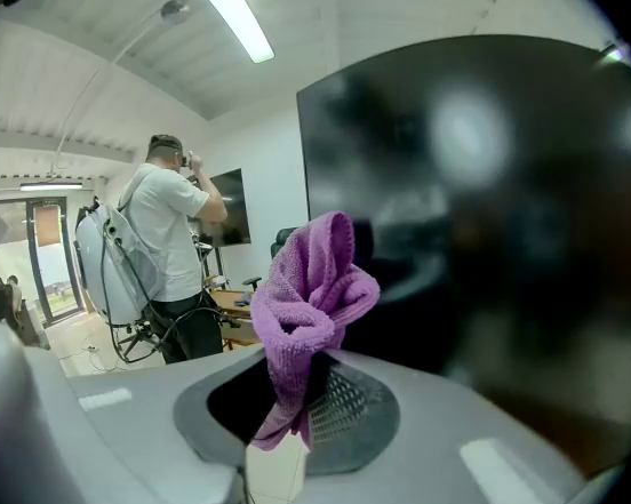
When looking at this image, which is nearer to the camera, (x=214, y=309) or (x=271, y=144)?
(x=214, y=309)

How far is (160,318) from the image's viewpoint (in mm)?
504

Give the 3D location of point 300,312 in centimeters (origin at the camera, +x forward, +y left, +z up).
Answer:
(7.5, 0.7, -2.8)

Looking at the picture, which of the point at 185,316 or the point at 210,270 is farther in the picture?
the point at 210,270

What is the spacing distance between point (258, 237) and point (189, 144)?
5.356 ft

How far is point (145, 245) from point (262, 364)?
0.689 metres

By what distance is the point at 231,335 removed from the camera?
2.839 feet

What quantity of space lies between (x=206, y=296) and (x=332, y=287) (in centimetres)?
75.5

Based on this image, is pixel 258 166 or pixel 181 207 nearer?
pixel 181 207

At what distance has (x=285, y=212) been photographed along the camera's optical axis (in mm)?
1761

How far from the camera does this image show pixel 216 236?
1.495 m

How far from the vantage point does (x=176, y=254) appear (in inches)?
21.08

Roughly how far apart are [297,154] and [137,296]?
1.768 m

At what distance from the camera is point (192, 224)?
1507 millimetres

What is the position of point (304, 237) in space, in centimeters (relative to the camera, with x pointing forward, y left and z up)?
(9.9, 0.6, 0.9)

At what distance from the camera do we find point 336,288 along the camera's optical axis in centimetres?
9.6

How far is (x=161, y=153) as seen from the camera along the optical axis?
50.5 cm
